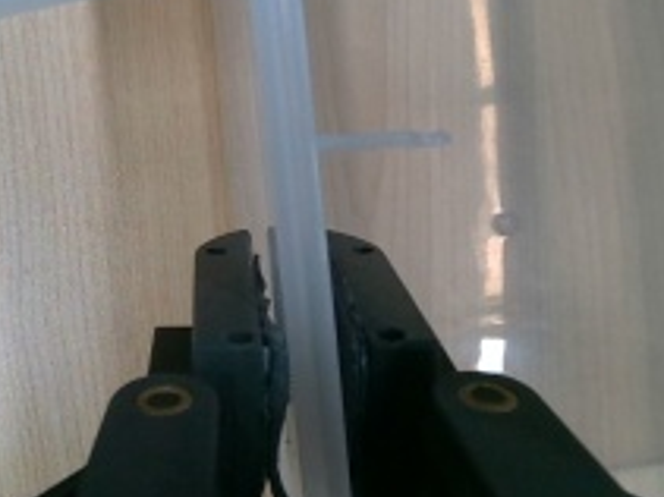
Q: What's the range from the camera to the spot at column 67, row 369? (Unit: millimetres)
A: Approximately 163 mm.
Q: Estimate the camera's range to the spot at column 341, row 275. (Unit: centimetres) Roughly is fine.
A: Its depth is about 9 cm.
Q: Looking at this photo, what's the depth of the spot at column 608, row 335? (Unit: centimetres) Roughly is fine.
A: Roughly 20 cm.
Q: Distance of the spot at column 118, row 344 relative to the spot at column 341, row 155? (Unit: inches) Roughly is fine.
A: Roughly 3 in in a straight line.
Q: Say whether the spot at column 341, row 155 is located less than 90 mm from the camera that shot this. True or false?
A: false
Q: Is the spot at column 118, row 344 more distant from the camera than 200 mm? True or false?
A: false
